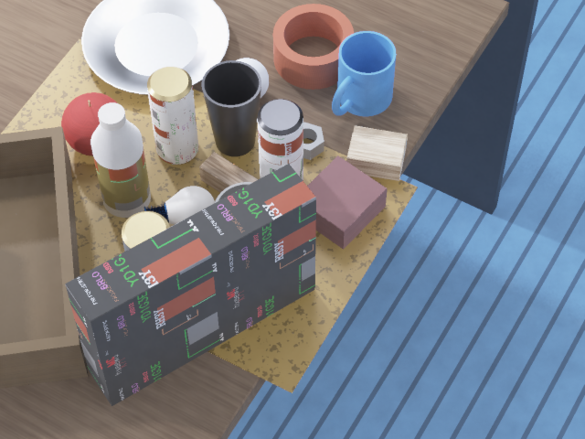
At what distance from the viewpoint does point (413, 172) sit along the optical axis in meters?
2.48

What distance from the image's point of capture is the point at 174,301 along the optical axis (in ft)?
4.89

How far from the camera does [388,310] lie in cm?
235.1

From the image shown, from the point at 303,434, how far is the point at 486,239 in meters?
0.48

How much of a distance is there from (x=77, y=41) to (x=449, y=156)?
0.76 metres

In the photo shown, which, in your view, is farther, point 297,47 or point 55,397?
point 297,47

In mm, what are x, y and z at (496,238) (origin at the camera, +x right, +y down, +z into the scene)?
(349, 32, 2428)

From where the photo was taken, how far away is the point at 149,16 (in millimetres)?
1894

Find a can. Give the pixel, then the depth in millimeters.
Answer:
(281, 136), 1629 millimeters

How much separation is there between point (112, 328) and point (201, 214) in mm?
151

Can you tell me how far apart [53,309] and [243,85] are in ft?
1.17

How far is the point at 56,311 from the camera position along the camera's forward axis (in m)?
1.65

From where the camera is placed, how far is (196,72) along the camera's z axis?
5.996 ft

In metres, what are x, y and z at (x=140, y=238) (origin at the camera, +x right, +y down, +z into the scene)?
(-0.165, 0.020, 1.545)

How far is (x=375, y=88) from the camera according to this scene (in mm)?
1761

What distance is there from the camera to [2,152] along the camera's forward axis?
1.71 m

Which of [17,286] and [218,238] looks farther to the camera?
[17,286]

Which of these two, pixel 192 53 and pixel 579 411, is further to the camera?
pixel 579 411
